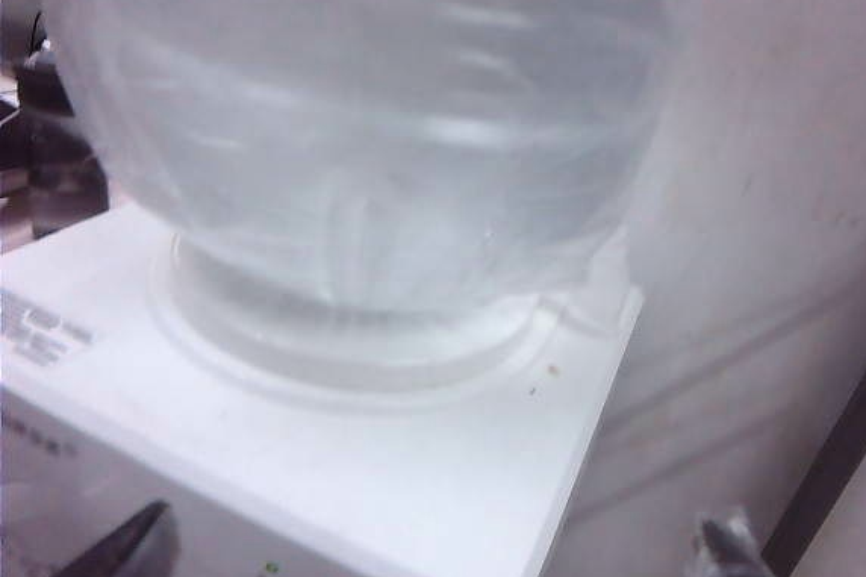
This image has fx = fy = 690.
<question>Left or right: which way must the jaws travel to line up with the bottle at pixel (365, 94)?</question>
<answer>left</answer>
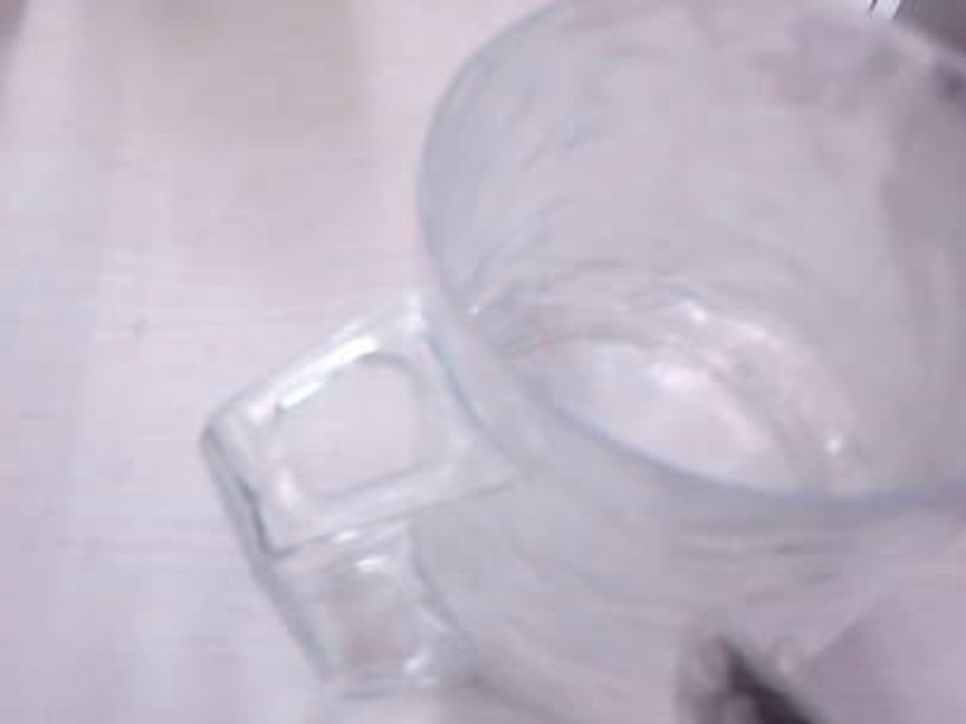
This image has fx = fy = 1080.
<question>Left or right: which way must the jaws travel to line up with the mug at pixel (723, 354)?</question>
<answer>right</answer>
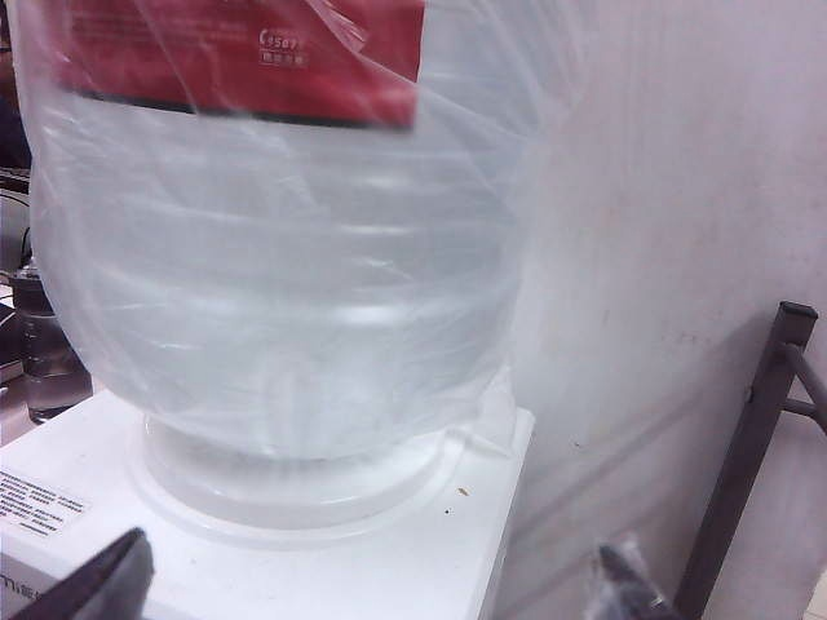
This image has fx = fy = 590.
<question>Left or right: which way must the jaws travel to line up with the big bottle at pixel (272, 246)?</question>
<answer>left</answer>
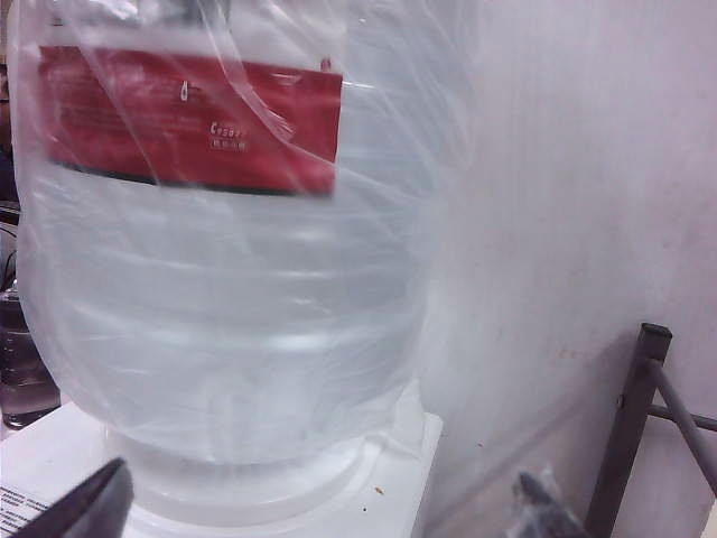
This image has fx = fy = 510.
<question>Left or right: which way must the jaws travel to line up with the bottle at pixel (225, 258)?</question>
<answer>left</answer>
